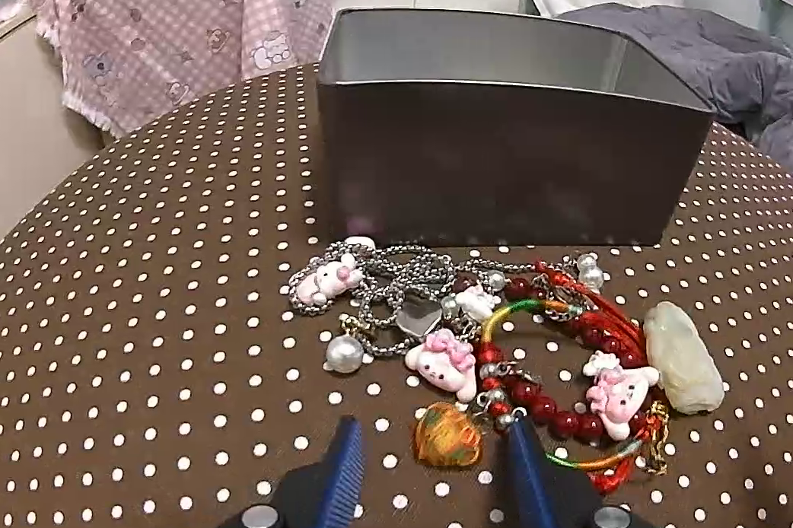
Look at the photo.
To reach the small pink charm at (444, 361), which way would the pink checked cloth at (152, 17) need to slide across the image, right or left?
right

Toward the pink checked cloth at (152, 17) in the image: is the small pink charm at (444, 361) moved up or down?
up

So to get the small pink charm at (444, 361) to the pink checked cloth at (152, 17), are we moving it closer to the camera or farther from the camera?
farther

